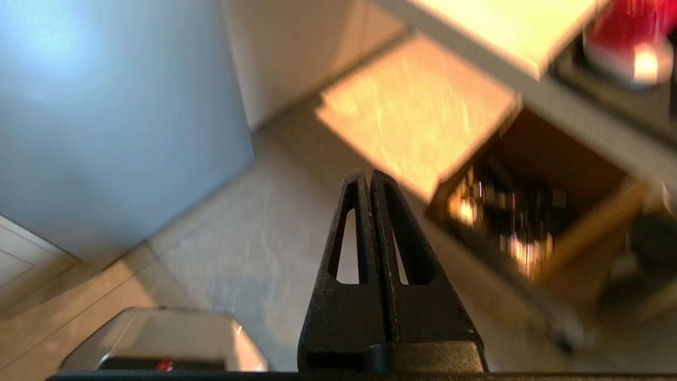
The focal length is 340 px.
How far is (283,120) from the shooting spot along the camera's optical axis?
1.414 meters

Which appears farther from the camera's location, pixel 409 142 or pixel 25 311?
pixel 409 142

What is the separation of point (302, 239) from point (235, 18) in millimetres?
689

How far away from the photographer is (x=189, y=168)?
40.28 inches

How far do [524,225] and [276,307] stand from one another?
859 mm

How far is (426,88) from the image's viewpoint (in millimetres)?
1555

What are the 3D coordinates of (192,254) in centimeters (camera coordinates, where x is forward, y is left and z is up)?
(111.1, 47.9, -20.5)

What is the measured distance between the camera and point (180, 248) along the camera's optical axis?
1110mm

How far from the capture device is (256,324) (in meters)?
1.017

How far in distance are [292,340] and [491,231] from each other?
0.747 meters

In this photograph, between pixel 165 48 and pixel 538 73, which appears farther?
pixel 165 48

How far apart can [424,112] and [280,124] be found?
0.627 metres

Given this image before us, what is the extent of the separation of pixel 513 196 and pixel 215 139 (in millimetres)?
977

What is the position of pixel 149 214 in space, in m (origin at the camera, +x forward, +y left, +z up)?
(1.026, 0.572, -0.068)

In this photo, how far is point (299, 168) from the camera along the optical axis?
4.252 ft

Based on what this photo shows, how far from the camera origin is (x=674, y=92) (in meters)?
0.407

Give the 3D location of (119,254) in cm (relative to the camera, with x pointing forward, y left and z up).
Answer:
(105.9, 68.6, -19.6)

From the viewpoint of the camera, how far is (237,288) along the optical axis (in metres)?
1.067

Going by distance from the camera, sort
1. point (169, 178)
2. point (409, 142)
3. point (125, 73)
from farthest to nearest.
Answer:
point (409, 142) → point (169, 178) → point (125, 73)

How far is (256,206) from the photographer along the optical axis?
1.201 m

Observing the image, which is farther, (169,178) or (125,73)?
(169,178)

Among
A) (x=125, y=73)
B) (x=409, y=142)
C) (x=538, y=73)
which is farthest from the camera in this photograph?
(x=409, y=142)

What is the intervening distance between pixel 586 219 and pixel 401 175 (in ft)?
2.046
